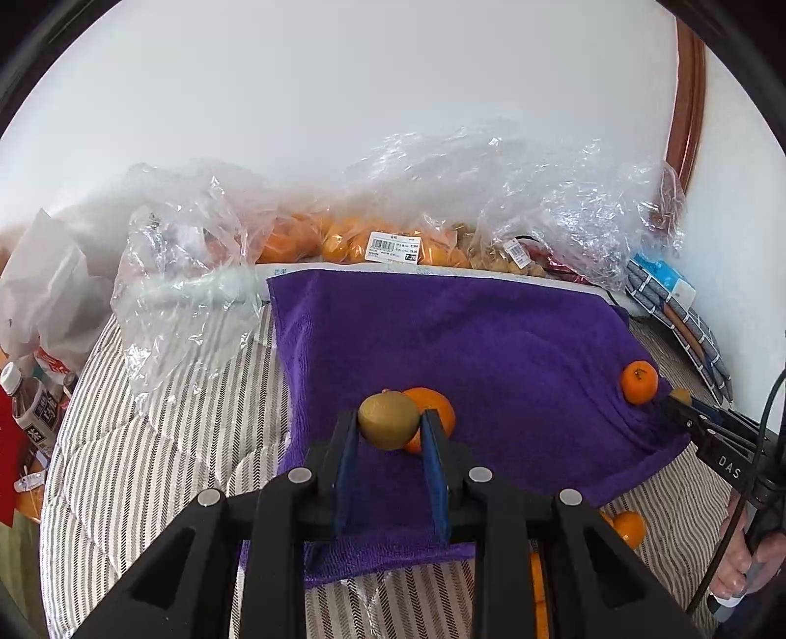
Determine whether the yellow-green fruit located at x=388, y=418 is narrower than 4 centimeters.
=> Yes
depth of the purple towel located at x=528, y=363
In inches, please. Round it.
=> 10
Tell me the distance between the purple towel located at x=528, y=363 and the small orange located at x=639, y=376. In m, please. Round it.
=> 0.12
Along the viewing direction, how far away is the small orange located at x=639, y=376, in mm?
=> 206
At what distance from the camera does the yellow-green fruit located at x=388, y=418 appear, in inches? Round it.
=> 4
